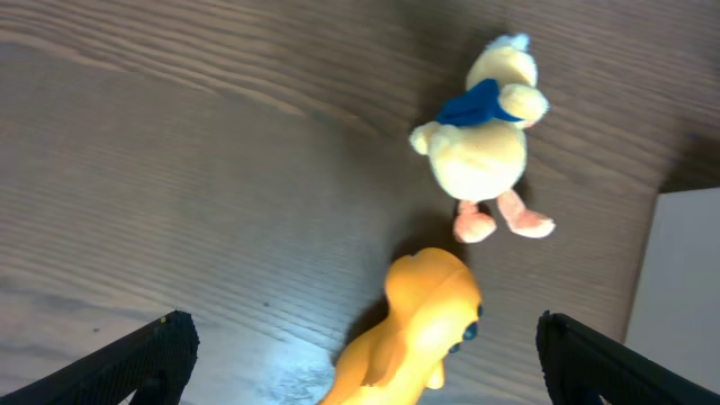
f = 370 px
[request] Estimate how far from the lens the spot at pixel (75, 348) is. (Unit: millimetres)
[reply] Estimated at 288 millimeters.
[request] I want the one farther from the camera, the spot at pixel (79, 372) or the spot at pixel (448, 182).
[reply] The spot at pixel (448, 182) lies farther out.
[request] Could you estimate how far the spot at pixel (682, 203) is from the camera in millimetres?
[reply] The camera is 278 millimeters from the spot at pixel (682, 203).
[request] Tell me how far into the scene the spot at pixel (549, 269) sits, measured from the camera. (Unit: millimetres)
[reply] I'd estimate 295 millimeters.
